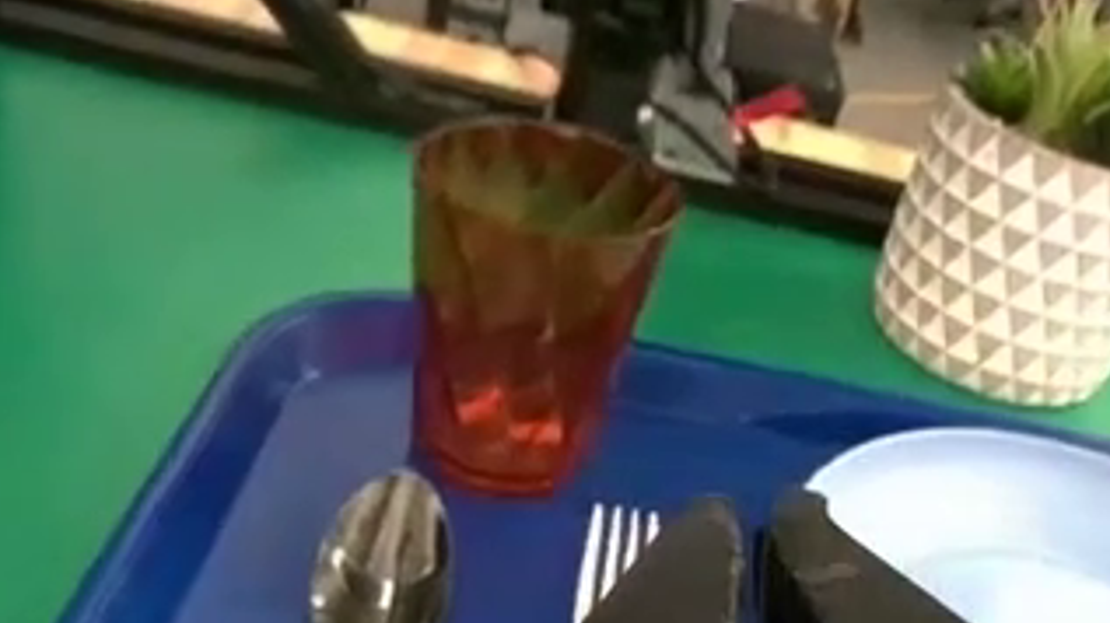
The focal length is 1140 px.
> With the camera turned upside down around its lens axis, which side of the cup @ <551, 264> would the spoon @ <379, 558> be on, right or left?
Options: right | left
right
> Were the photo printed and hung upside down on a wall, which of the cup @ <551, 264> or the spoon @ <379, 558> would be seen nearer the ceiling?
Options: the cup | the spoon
the spoon
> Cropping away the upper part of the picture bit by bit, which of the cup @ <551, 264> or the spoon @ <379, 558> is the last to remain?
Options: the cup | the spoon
the spoon
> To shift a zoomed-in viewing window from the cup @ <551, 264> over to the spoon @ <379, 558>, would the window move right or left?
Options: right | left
left
